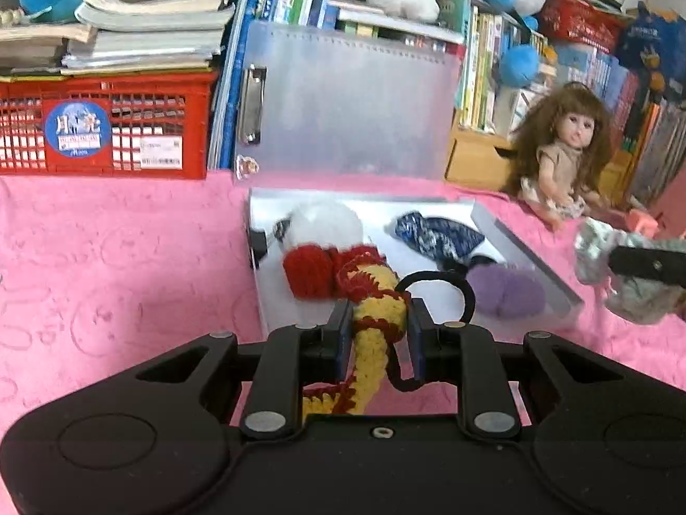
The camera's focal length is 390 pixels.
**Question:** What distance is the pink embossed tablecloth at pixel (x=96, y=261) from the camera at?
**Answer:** Approx. 28.9 centimeters

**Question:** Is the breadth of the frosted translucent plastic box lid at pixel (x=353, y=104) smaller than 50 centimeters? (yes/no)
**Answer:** Yes

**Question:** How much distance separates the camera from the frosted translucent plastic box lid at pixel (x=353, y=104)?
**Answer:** Approx. 52.9 centimeters

